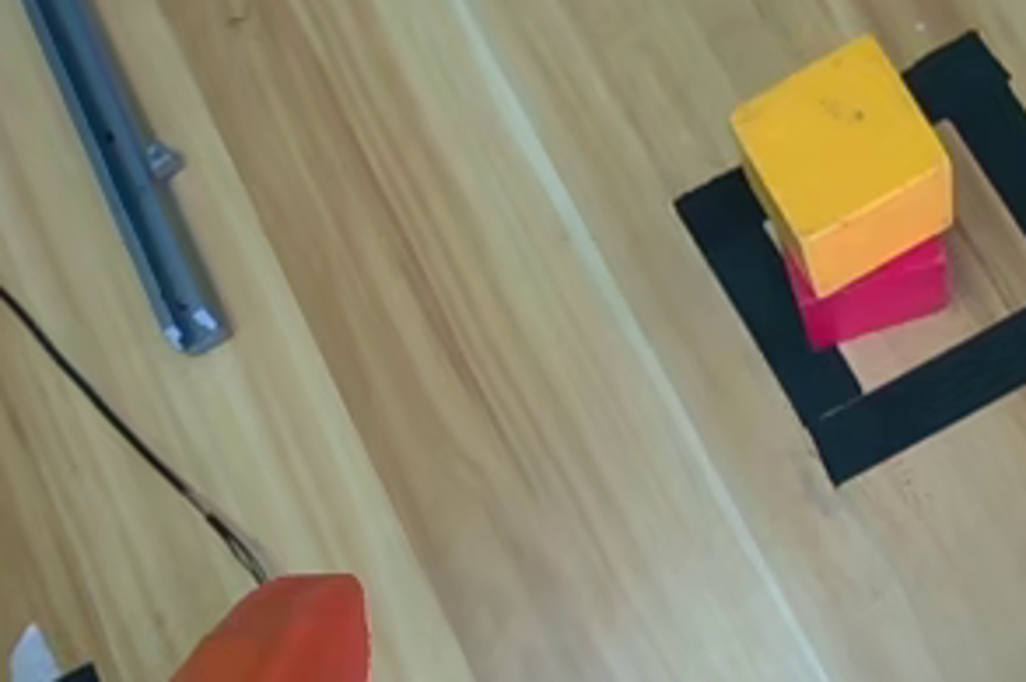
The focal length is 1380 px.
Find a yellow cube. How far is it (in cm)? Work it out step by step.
Location: (842, 155)
Edge pixels: (797, 76), (897, 256)
Apparent size = √((897 − 797)² + (256 − 76)²) = 206 px
Actual size ≈ 5.0 cm
Distance = focal length × actual size / apparent size = 1380 × 5.0 / 206 = 33.5 cm
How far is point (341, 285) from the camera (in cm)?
43.2
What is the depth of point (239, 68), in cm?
45.2
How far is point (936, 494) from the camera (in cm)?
38.7
